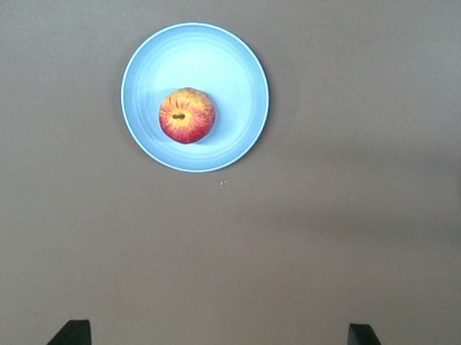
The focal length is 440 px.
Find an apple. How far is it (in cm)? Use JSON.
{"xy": [188, 108], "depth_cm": 54.9}
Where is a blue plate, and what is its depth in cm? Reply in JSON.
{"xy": [201, 56], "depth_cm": 58.8}
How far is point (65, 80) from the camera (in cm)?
60.5
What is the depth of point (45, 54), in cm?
59.7
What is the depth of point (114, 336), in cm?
69.9
